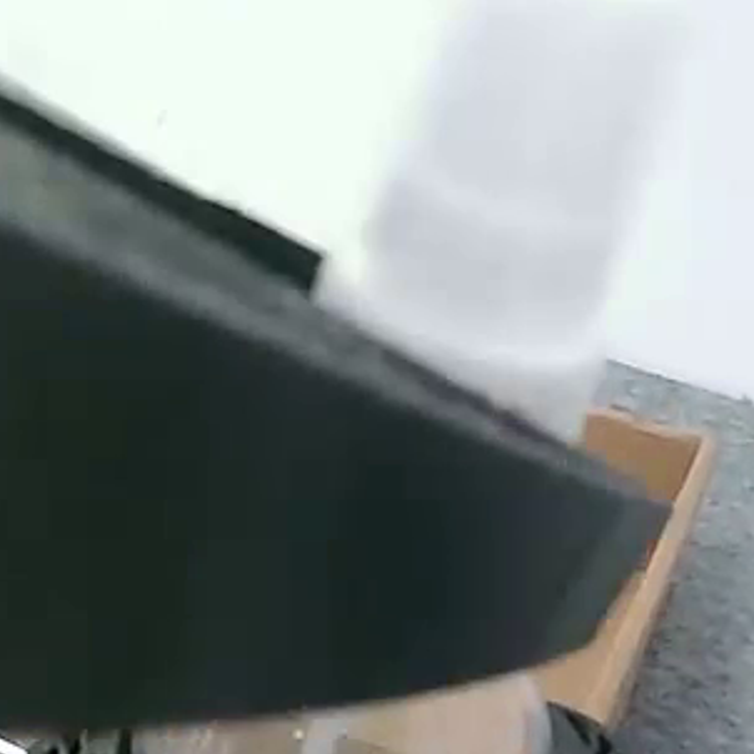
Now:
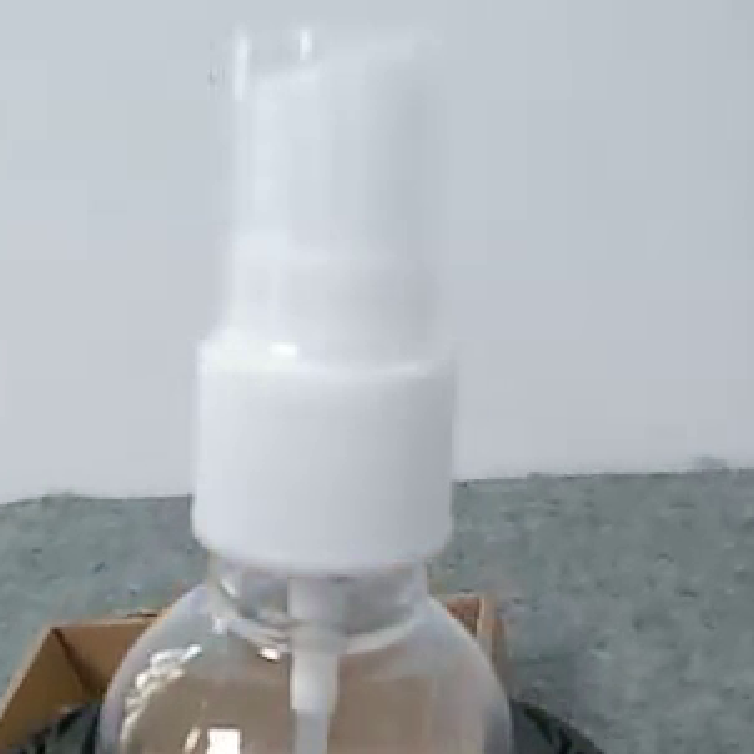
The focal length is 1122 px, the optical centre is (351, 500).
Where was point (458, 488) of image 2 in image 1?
[661, 382]
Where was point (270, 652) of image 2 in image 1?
moved
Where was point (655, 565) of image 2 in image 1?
out of view
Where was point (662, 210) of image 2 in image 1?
out of view
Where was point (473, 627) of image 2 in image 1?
[681, 464]
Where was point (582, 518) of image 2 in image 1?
out of view
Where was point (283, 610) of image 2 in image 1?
moved
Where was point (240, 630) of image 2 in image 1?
moved
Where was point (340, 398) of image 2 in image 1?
moved
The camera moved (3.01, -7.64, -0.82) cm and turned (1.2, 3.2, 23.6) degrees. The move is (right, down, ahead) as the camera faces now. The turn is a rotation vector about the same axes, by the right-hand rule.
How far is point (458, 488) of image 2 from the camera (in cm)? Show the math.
Match in image 1: (661, 382)
Lens distortion: small
Corrected for the turn = (661, 382) rotated by (-1.2, -3.2, -23.6) degrees = (528, 307)
Disparity in y = 307 - 488 = -181 px
Pixels from centre = 307 - 500 = -193 px
Depth = (focal length * move down - pixels from centre * move ahead) / disparity = (1122 * (-7.64) - (-193) * (-0.82)) / (-181) = (-8572.08 - 158.26) / (-181) = -8730.34 / (-181) = 48.2 cm
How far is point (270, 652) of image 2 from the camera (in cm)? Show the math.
Match in image 1: it moved, so can't triangulate
Estimated depth: about 10.0 cm
